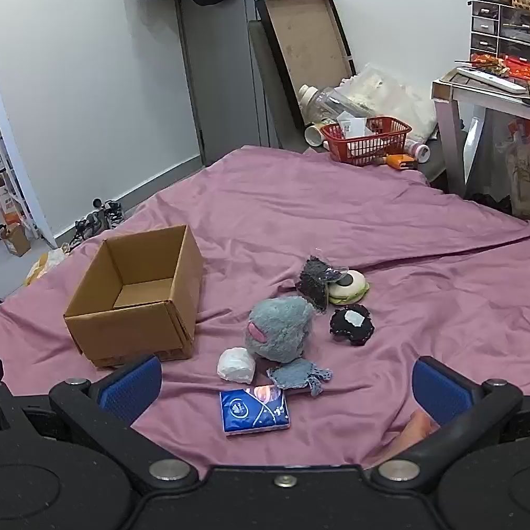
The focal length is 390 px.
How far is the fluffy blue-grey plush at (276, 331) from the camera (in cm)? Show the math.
Physical size ≈ 7.3 cm
Edge pixels: (270, 359), (286, 296)
Size in pixels = √((286 − 270)² + (359 − 296)²) = 65 px
Distance from the camera = focal length × physical size ÷ size in pixels = 390 × 7.3 ÷ 65 = 43.8 cm
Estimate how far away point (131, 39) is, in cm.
143.7
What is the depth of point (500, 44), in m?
0.754
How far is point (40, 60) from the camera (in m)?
1.168
